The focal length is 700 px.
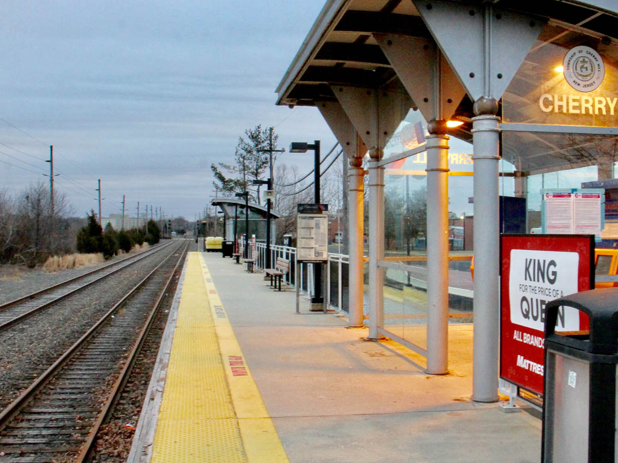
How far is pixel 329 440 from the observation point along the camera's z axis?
5308 mm

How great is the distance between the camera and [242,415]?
608 centimetres

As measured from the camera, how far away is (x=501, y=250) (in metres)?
6.24

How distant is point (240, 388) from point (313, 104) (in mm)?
5451

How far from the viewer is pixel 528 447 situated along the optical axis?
16.5 ft

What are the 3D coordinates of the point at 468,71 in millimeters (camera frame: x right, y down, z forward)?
(1395, -1402, 6075)

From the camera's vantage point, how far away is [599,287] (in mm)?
6685

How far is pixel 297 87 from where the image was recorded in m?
10.4

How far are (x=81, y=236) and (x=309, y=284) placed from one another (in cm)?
4055

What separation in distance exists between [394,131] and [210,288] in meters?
12.3

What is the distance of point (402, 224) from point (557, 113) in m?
3.14

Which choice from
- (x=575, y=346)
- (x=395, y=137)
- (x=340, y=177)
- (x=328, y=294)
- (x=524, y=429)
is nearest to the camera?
(x=575, y=346)

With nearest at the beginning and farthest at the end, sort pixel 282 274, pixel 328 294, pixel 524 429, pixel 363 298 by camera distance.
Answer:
1. pixel 524 429
2. pixel 363 298
3. pixel 328 294
4. pixel 282 274

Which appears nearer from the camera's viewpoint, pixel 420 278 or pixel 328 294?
pixel 420 278

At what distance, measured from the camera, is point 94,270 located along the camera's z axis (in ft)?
123

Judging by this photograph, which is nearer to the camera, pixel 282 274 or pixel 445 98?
pixel 445 98

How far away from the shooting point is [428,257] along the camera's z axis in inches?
295

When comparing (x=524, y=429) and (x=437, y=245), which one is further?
(x=437, y=245)

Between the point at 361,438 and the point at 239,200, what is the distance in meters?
40.3

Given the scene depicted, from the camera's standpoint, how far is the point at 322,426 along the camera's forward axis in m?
5.71

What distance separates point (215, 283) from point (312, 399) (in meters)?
16.4

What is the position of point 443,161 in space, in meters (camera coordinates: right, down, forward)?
(1.42, -0.74, 7.35)

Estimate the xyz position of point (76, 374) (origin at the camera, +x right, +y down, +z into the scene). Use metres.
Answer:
(-3.27, 2.01, 10.08)
